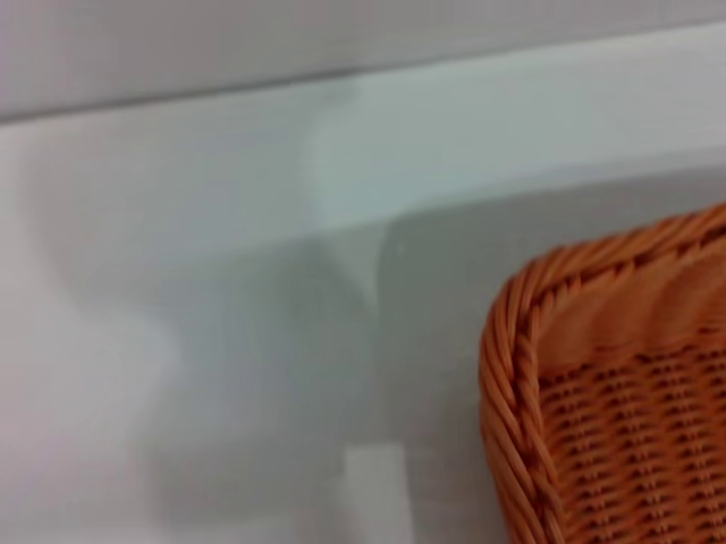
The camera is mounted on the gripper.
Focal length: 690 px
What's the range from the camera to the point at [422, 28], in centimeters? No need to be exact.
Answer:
30 centimeters
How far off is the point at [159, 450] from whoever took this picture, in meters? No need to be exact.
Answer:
0.30 meters
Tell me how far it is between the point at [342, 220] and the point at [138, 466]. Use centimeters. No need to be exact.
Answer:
14 centimeters
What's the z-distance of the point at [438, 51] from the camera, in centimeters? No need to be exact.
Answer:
32 centimeters
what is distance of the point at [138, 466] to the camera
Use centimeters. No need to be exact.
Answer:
30 centimeters
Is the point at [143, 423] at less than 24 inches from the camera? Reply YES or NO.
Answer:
YES
